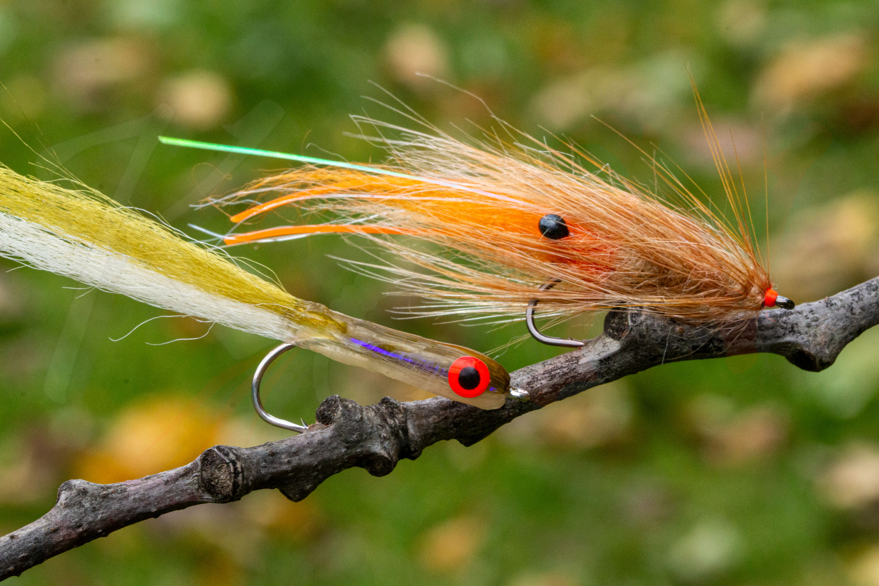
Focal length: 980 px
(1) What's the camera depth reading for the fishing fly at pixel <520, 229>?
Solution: Roughly 12.2 centimeters.
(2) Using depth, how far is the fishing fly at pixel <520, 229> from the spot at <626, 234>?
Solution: ~1.3 centimeters
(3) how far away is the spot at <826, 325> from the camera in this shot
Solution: Close to 11.6 centimeters.
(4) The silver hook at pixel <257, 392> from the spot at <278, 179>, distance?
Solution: 3.0 centimeters
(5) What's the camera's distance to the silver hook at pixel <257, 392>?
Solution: 11.8 centimeters or so.
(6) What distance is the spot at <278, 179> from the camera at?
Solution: The depth is 13.2 centimeters.
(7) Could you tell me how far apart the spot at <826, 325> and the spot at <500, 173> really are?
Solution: It's about 4.4 centimeters.
